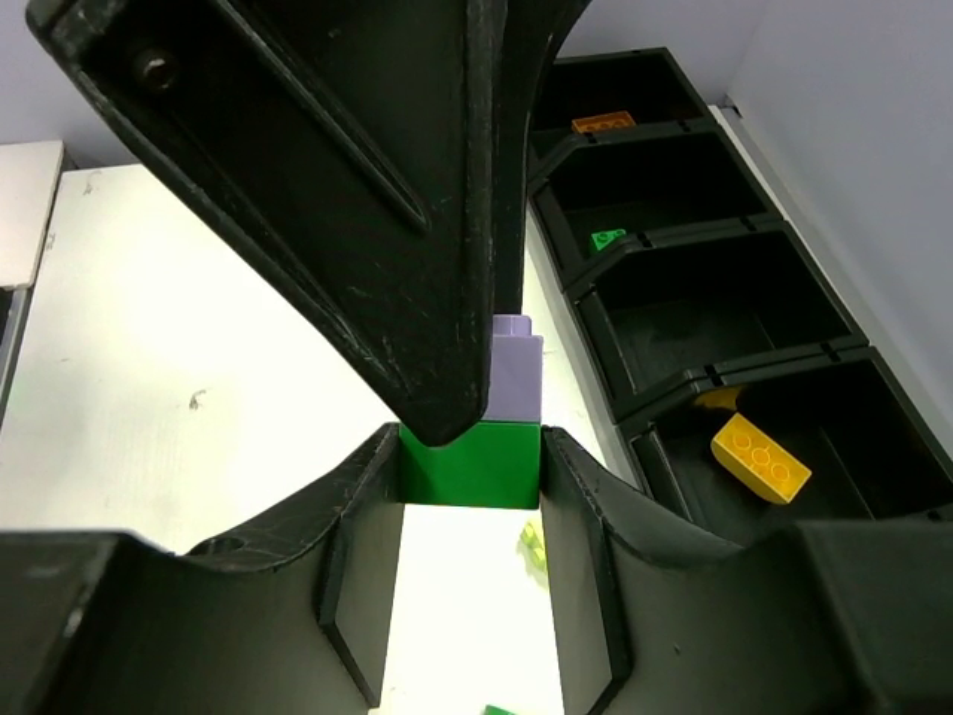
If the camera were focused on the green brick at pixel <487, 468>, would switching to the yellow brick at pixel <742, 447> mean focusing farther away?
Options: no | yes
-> yes
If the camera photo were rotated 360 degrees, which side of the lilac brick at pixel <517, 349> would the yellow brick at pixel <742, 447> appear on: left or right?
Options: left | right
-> right
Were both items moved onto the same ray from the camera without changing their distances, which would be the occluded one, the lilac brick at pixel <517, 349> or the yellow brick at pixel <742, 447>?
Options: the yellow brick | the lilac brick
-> the yellow brick
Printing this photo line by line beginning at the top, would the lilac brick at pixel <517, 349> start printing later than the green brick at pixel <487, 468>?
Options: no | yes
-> no
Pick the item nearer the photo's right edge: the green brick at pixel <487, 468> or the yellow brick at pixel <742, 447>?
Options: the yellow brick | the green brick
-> the yellow brick
